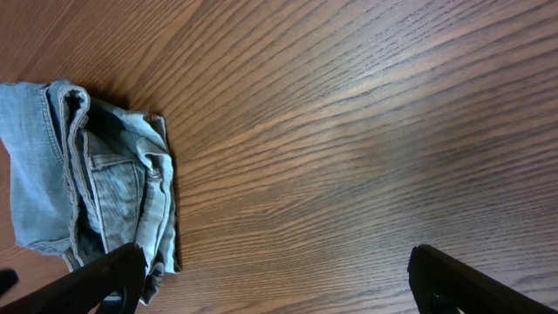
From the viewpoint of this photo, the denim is 10in away.
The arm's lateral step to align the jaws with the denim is 7in left.
